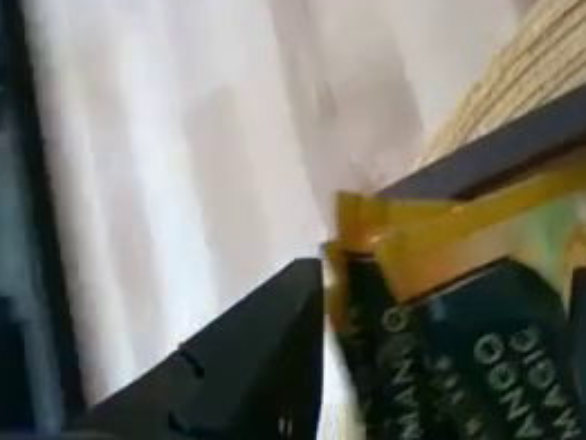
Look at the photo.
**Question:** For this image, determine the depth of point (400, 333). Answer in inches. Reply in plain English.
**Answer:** Looking through the camera, point (400, 333) is about 5 in away.

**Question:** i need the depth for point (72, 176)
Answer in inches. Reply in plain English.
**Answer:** The distance between the lens and point (72, 176) is 17 in.

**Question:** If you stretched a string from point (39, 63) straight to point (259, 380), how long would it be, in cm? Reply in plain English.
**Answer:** The real-world distance between point (39, 63) and point (259, 380) is approximately 42 cm.

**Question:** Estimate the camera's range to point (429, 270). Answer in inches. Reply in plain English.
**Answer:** The range from the camera to point (429, 270) is 5 in.

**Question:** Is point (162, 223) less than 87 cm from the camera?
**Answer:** yes

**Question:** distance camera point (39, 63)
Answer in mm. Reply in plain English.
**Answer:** Point (39, 63) lies at roughly 450 mm from the camera.

